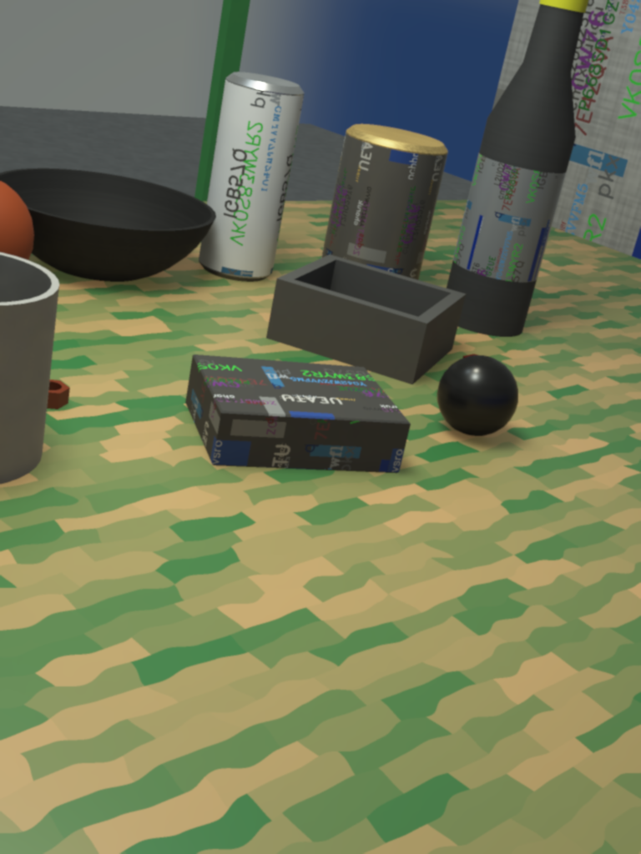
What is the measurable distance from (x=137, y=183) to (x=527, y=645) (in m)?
0.50

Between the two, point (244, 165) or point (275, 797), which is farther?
point (244, 165)

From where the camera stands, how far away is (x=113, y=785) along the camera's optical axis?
311 mm

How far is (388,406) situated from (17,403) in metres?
0.18

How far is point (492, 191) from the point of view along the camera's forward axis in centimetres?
74.2

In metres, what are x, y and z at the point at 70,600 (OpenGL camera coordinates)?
(-0.087, -0.060, -0.389)

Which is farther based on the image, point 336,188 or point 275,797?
point 336,188

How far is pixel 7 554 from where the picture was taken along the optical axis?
40.8 centimetres

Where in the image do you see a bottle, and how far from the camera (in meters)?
(519, 178), 0.732 meters

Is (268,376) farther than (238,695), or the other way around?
(268,376)

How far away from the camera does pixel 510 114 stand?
0.73 meters

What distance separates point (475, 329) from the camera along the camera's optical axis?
774mm

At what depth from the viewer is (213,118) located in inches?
125.98

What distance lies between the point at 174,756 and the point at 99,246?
1.366ft

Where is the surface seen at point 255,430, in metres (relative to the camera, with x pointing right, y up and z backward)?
(-0.029, -0.002, -0.504)

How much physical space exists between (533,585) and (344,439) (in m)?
0.11

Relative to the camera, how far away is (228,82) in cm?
73.8

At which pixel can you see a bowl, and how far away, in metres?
(109, 208), 0.795 metres

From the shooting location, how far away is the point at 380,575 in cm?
44.5
